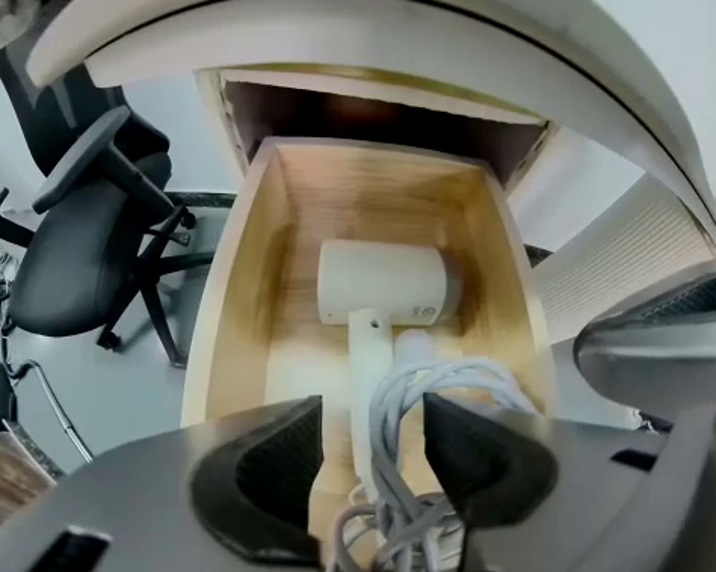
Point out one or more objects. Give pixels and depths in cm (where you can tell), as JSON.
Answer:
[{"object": "dryer", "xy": [379, 279], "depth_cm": 16.5}, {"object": "drawer", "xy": [230, 299], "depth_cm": 13.0}, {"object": "cord", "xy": [396, 515]}]

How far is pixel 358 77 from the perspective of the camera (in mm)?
86

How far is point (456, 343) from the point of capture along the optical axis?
0.209 meters

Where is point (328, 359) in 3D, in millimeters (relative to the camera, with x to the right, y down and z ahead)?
(-28, 68, 204)

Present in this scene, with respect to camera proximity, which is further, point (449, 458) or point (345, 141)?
point (345, 141)

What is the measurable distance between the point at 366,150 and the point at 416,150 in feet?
0.153

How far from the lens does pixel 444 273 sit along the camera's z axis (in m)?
0.169

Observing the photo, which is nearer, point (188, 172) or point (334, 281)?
point (334, 281)

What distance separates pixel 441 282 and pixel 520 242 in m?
0.073

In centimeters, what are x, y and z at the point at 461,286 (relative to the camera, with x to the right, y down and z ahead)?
(8.5, 0.0, 17.7)

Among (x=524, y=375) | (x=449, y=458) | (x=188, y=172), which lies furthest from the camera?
(x=188, y=172)

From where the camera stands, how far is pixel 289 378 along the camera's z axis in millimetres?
195

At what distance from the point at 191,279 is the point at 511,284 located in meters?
0.973

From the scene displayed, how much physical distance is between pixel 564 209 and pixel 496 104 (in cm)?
93.1

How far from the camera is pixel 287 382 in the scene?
0.636ft

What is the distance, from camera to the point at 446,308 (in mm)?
175

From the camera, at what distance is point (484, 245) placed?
187 millimetres

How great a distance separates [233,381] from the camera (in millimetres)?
132
